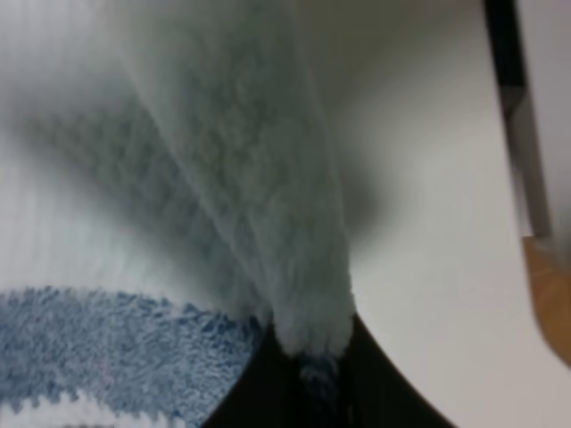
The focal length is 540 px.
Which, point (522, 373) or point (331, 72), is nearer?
point (331, 72)

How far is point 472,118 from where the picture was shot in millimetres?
180

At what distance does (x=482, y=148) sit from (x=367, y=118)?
40 mm

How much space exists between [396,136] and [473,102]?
1.05 inches

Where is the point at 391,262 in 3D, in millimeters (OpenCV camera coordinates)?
(38, 18, 195)

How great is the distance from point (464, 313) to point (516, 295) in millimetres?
20

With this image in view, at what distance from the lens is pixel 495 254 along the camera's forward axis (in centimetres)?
19.5

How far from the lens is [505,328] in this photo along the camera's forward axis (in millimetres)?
204

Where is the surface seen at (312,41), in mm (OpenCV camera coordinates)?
(9, -53, 170)

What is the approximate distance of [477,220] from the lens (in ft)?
0.627

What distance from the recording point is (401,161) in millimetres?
184

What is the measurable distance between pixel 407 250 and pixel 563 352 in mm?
75

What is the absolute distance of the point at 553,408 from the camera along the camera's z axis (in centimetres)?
21.6

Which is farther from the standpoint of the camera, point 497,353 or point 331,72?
point 497,353

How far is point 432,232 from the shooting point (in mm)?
192

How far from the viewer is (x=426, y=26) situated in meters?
0.170

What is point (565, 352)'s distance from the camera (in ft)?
0.682

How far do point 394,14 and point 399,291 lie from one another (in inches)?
3.73

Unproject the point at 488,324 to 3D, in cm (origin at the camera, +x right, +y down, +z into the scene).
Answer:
(7.6, 4.2, 20.4)

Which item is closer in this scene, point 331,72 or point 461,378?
point 331,72

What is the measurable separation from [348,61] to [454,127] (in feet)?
0.137
